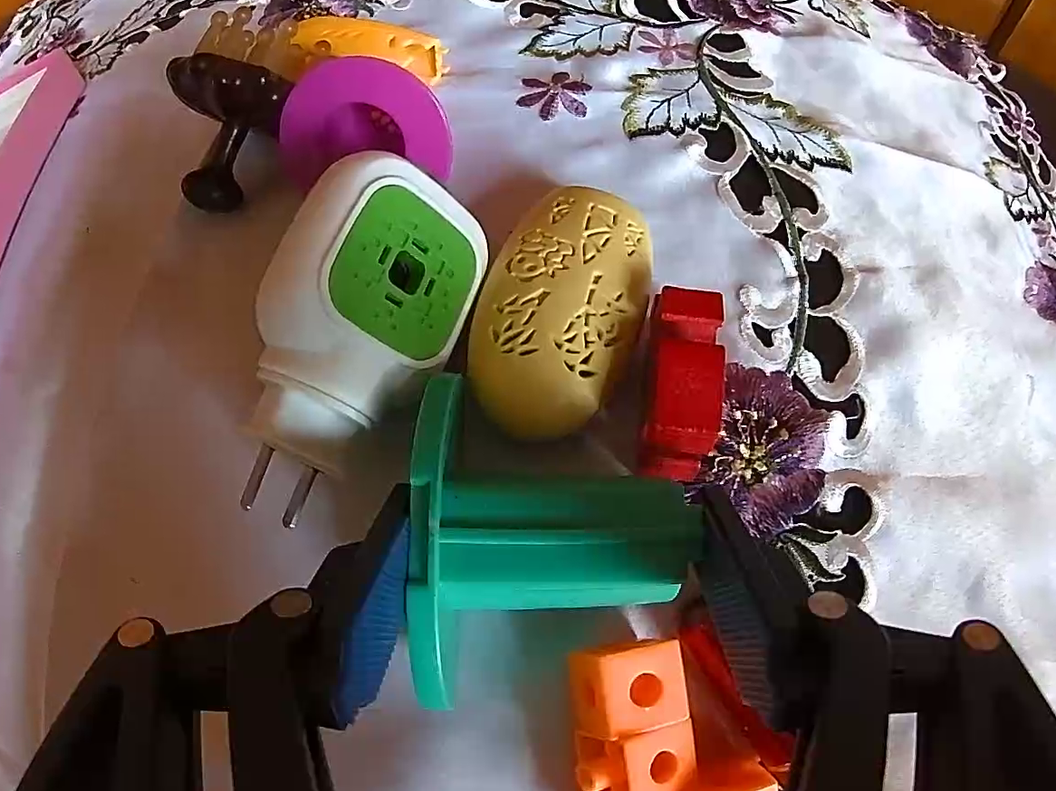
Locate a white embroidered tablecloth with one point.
x=886, y=277
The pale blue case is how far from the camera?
No pale blue case in view.
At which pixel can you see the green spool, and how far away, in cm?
x=532, y=544, 10.0 centimeters
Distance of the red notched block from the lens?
12.4 centimeters.
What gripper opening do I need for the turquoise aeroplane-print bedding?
No turquoise aeroplane-print bedding visible.
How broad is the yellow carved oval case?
4.1 centimeters.
